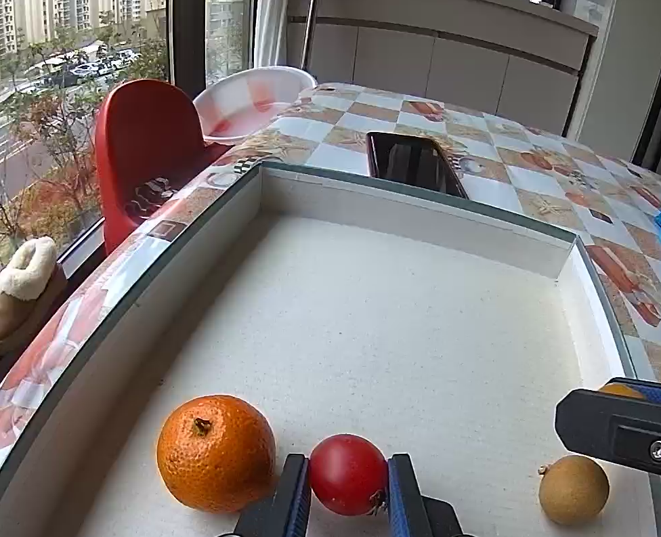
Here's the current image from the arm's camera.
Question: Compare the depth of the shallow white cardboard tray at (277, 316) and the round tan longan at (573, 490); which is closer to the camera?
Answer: The round tan longan

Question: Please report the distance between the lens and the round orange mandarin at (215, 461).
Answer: Roughly 10.3cm

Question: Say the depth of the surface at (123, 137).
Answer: Roughly 77.4cm

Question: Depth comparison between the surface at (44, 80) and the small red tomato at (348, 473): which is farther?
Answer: The surface at (44, 80)

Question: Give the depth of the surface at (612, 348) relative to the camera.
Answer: Roughly 16.3cm

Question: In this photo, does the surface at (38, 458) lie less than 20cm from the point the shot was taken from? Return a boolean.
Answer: True

